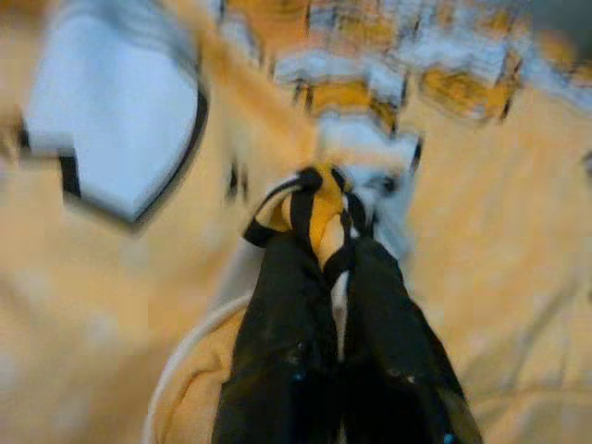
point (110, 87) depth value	0.165 m.
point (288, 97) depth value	0.259 m.
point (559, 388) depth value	0.199 m.
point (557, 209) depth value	0.283 m.
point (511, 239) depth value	0.254 m.
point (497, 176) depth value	0.306 m.
